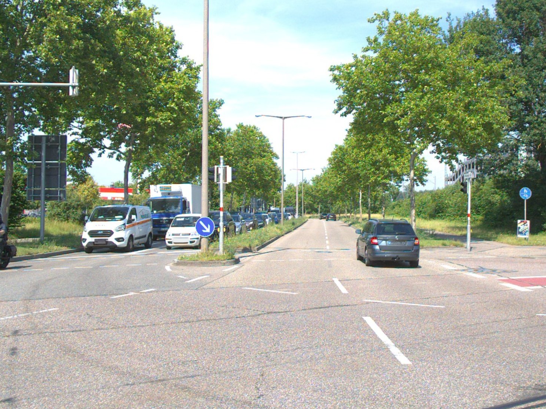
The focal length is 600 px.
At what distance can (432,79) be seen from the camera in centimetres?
3114

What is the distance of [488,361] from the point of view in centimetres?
634

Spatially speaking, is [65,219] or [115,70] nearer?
[115,70]

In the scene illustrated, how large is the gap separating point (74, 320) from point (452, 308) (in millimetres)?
6063

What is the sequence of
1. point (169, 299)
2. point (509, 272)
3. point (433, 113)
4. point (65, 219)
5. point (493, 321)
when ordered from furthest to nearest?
point (65, 219) → point (433, 113) → point (509, 272) → point (169, 299) → point (493, 321)

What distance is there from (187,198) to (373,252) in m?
21.8

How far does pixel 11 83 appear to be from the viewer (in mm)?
23515

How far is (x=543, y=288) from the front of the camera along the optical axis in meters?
12.8

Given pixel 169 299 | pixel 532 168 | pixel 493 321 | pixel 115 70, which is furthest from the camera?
pixel 532 168

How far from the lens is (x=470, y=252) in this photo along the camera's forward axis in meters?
26.7

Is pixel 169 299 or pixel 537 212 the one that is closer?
pixel 169 299

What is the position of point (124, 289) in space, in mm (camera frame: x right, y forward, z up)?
(-3165, 12946, -1725)

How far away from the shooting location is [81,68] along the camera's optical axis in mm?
23047

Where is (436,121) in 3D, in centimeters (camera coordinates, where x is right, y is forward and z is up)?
(839, 3067, 405)

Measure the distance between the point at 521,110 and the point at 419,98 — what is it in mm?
15739

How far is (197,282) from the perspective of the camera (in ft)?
46.0

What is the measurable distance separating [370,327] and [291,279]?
6600 mm

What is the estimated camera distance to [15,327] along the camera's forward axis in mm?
8479

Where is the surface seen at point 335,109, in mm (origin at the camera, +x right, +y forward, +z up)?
(3605, 34922, 5251)

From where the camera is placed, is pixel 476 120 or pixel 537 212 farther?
pixel 537 212

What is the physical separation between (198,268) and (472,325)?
10.3 meters

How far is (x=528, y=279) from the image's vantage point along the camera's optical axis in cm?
1486

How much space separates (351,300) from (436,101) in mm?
21346
